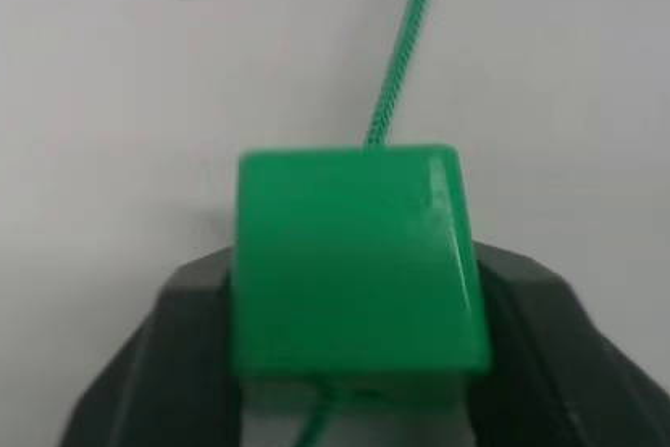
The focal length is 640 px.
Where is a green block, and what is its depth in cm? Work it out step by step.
Position in the image: (357, 288)
Edge pixels: (232, 280), (476, 274)
Apparent size = sqrt((476 - 232)^2 + (280 - 274)^2) = 244 px
Actual size ≈ 2.8 cm
Distance from the camera = focal length * actual size / apparent size = 640 * 2.8 / 244 = 7.3 cm
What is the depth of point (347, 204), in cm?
7.7
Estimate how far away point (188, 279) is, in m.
0.075
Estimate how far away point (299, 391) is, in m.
0.079
